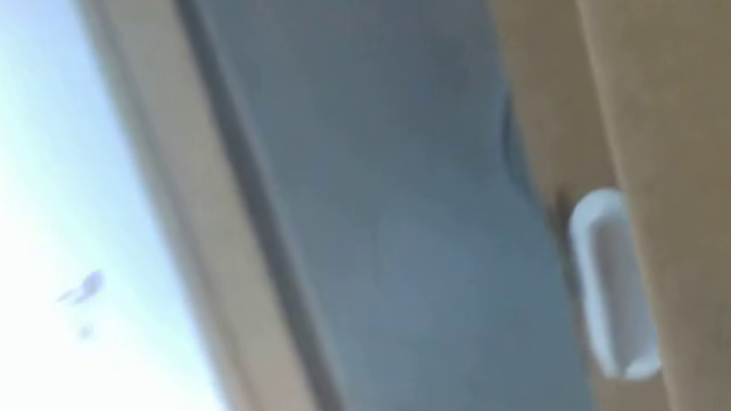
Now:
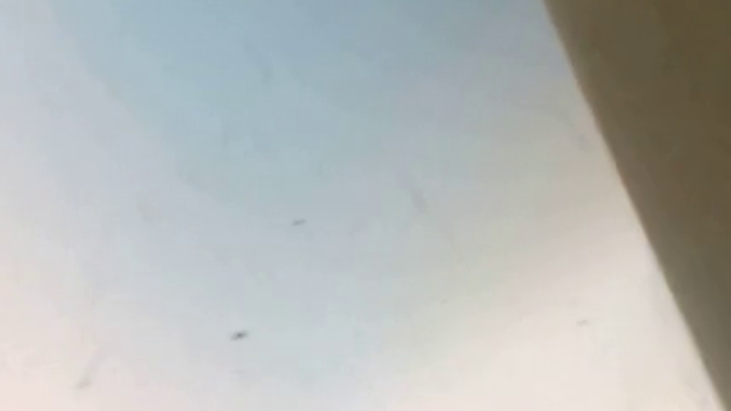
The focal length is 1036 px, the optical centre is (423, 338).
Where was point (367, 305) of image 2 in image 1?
out of view
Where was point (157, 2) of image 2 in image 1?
out of view
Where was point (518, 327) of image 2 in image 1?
out of view
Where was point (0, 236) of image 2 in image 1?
out of view
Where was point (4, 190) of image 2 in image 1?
out of view
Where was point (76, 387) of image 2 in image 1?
out of view
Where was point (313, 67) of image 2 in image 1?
out of view
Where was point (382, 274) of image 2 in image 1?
out of view
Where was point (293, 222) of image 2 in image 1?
out of view
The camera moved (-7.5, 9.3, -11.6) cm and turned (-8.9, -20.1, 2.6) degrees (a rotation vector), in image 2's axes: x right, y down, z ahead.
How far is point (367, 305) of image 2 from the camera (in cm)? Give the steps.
Match in image 1: out of view, so can't triangulate
Depth: about 31.4 cm
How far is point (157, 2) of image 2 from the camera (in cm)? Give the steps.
Match in image 1: out of view, so can't triangulate
Depth: about 28.0 cm
